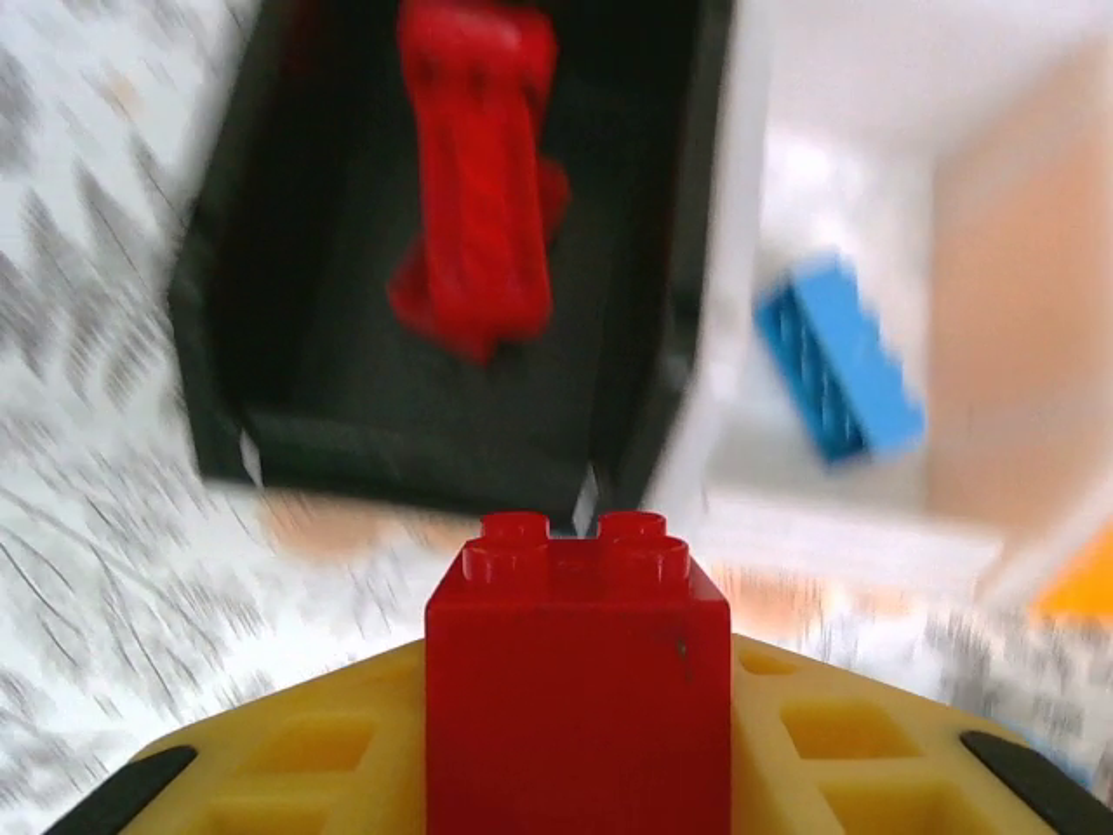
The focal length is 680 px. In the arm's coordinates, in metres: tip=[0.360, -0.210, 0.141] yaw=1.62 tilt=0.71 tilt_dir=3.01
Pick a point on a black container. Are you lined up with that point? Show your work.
Black container: pixel (350, 373)
Where the gripper would land if lowered vertically: (575, 666)
Error right in the picture ≈ -0.054 m
Error up in the picture ≈ 0.080 m
Picture right, in the arm's axes = (cos(yaw), sin(yaw)) = (cos(1.62), sin(1.62)) = (-0.049, 0.999)
Picture up, in the arm's axes = (-sin(yaw), cos(yaw)) = (-0.999, -0.049)
Move = error right × picture right + error up × picture up = -0.054 × (-0.049, 0.999) + 0.080 × (-0.999, -0.049) = (-0.077, -0.058) m
New position = tip + move = (0.360, -0.210) + (-0.077, -0.058) = (0.283, -0.268) m
Distance to move = √((-0.077)² + (-0.058)²) = 0.096 m
Lined up (within 0.02 m)? 0.096 ≥ 0.02, so no
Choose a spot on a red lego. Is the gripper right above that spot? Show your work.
Red lego: pixel (578, 628)
Where the gripper would land if lowered vertically: (575, 666)
Error right in the picture ≈ -0.004 m
Error up in the picture ≈ 0.007 m
Picture right, in the arm's axes = (cos(yaw), sin(yaw)) = (cos(1.62), sin(1.62)) = (-0.049, 0.999)
Picture up, in the arm's axes = (-sin(yaw), cos(yaw)) = (-0.999, -0.049)
Move = error right × picture right + error up × picture up = -0.004 × (-0.049, 0.999) + 0.007 × (-0.999, -0.049) = (-0.007, -0.004) m
New position = tip + move = (0.360, -0.210) + (-0.007, -0.004) = (0.353, -0.214) m
Distance to move = √((-0.007)² + (-0.004)²) = 0.008 m
Lined up (within 0.02 m)? 0.008 < 0.02, so yes
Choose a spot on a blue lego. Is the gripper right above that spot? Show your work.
Blue lego: pixel (839, 357)
Where the gripper would land if lowered vertically: (575, 666)
Error right in the picture ≈ 0.098 m
Error up in the picture ≈ 0.079 m
Picture right, in the arm's axes = (cos(yaw), sin(yaw)) = (cos(1.62), sin(1.62)) = (-0.049, 0.999)
Picture up, in the arm's axes = (-sin(yaw), cos(yaw)) = (-0.999, -0.049)
Move = error right × picture right + error up × picture up = 0.098 × (-0.049, 0.999) + 0.079 × (-0.999, -0.049) = (-0.084, 0.094) m
New position = tip + move = (0.360, -0.210) + (-0.084, 0.094) = (0.276, -0.116) m
Distance to move = √((-0.084)² + 0.094²) = 0.126 m
Lined up (within 0.02 m)? 0.126 ≥ 0.02, so no
